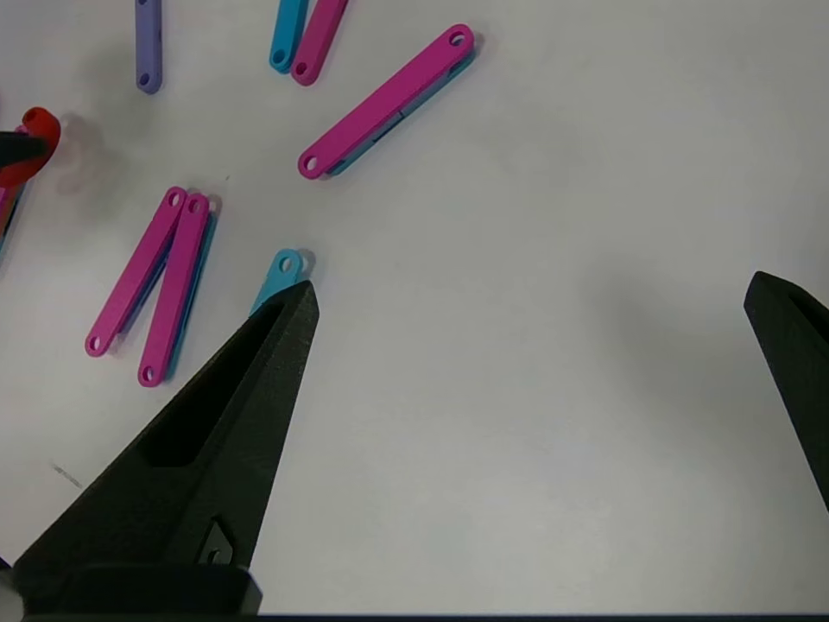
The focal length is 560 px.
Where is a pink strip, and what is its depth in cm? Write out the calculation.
Position in the image: (194, 210)
Edges: (149, 386), (200, 194)
Apparent size = √((200 - 149)² + (386 - 194)²) = 199 px
Actual size ≈ 12.8 cm
Depth = focal length × actual size / apparent size = 560 × 12.8 / 199 = 36.0 cm
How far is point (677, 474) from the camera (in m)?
0.253
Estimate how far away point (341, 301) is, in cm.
33.0
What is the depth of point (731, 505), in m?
0.243
